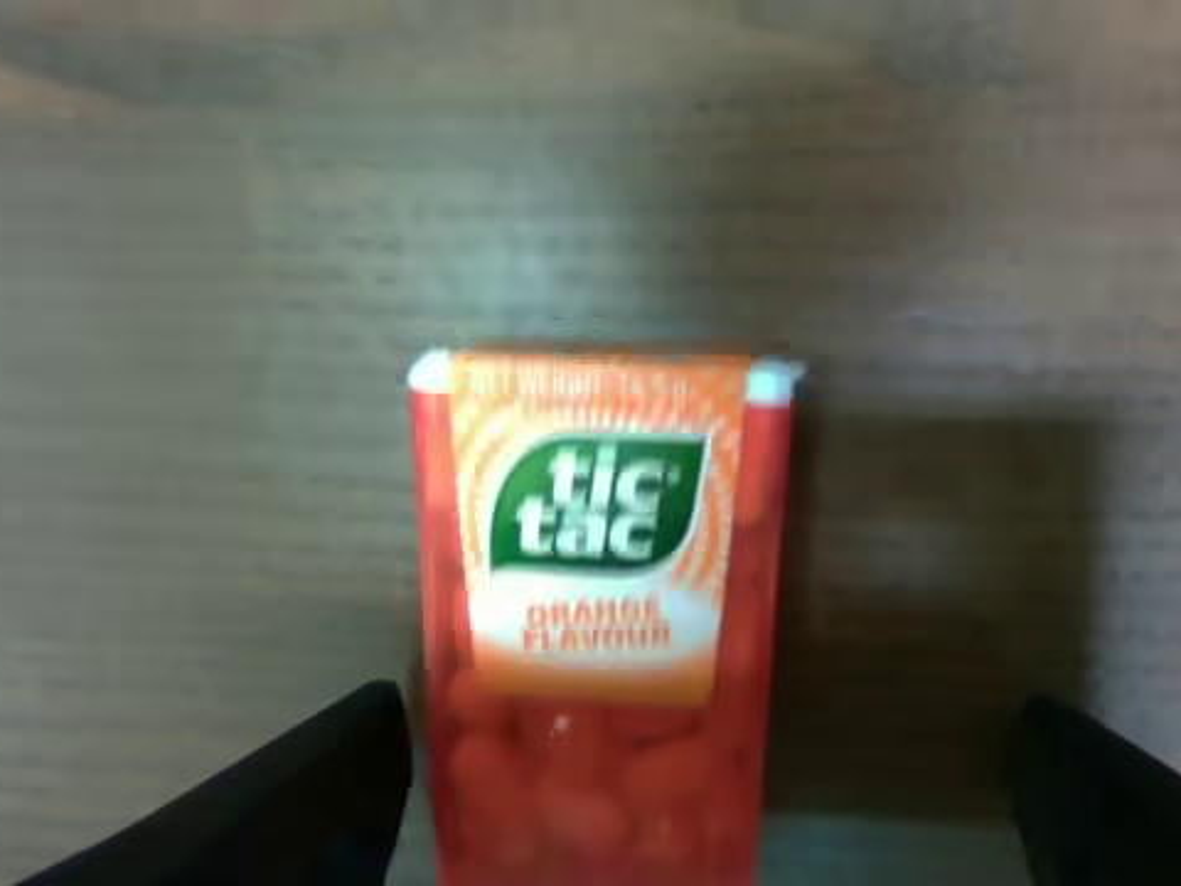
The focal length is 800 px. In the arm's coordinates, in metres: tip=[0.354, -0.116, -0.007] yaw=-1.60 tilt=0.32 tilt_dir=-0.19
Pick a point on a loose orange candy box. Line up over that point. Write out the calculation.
Loose orange candy box: pixel (601, 614)
Going straight down, the gripper lands at: (696, 740)
Gap right in the picture ≈ -0.010 m
Gap up in the picture ≈ 0.022 m
Picture right, in the arm's axes = (cos(yaw), sin(yaw)) = (cos(-1.60), sin(-1.60)) = (-0.029, -1.000)
Picture up, in the arm's axes = (-sin(yaw), cos(yaw)) = (1.000, -0.029)
Move = gap right · picture right + gap up · picture up = -0.010 · (-0.029, -1.000) + 0.022 · (1.000, -0.029) = (0.022, 0.009) m
Target = tip + move = (0.354, -0.116) + (0.022, 0.009) = (0.376, -0.107) m
Length of the move = √(0.022² + 0.009²) = 0.024 m
Lined up before the move (within 0.02 m)? 0.024 ≥ 0.02, so no
